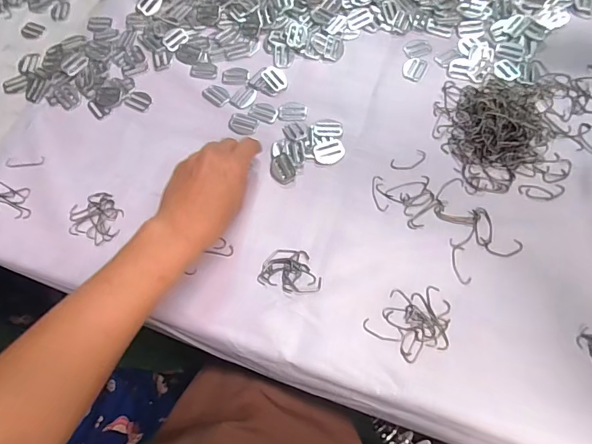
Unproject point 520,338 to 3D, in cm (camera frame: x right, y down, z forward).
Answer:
(19.9, 10.3, 36.5)

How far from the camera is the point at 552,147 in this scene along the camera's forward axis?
43.5cm

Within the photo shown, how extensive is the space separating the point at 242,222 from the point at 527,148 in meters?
0.308

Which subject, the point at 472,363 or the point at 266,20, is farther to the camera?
the point at 266,20

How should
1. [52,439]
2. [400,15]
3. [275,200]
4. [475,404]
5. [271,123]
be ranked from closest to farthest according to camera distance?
[52,439]
[475,404]
[275,200]
[271,123]
[400,15]

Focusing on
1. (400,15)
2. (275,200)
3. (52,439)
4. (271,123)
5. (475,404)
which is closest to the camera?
(52,439)

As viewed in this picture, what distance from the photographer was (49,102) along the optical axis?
48.3cm

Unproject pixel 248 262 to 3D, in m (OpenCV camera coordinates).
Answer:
(-0.046, 0.039, 0.400)

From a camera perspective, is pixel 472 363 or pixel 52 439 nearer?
pixel 52 439

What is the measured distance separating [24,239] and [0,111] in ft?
0.590

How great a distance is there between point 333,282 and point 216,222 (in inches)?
4.99

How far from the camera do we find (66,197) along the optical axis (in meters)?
0.433

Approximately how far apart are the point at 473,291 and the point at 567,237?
0.359 feet

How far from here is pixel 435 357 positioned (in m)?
0.361

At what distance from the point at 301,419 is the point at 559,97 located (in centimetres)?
45.3

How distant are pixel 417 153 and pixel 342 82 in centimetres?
12.6

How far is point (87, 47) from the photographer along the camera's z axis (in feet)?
1.669

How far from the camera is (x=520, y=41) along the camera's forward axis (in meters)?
0.490

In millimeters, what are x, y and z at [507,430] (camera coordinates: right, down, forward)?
(175, 173, 341)

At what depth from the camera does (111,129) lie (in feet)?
1.530

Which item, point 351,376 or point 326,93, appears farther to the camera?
point 326,93

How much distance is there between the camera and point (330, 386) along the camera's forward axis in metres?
0.365

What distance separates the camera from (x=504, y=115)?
0.433 m
